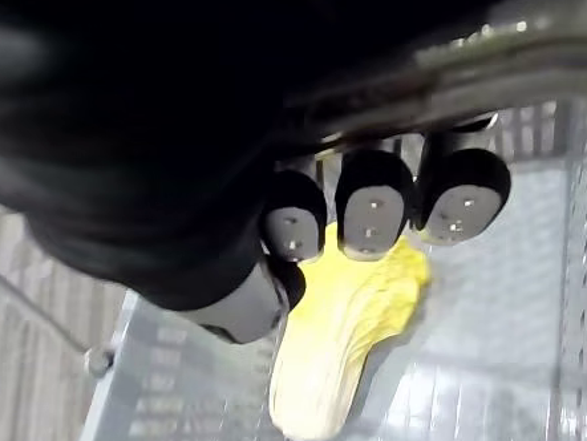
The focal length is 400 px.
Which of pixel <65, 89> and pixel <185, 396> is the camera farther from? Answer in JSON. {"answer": "pixel <185, 396>"}
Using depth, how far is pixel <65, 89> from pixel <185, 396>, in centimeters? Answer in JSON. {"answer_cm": 27.6}
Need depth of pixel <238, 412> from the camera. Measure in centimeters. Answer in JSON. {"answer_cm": 31.5}
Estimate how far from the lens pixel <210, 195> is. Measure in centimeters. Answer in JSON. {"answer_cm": 6.4}
